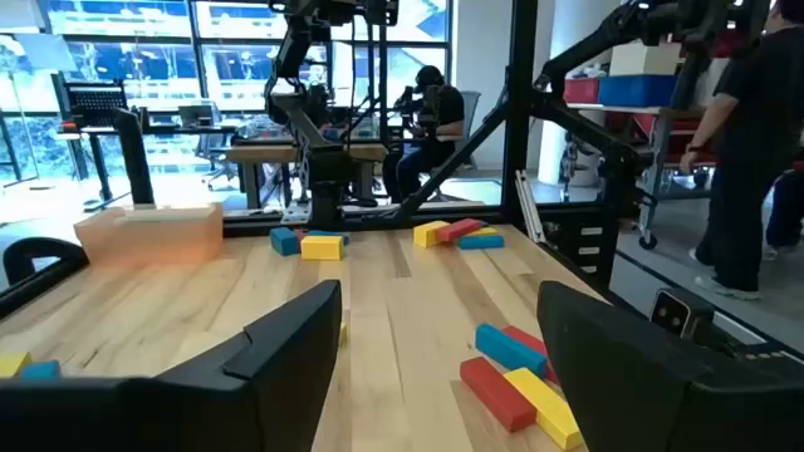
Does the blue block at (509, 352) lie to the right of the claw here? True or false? True
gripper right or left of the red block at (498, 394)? Left
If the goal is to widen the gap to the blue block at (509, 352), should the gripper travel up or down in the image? Up
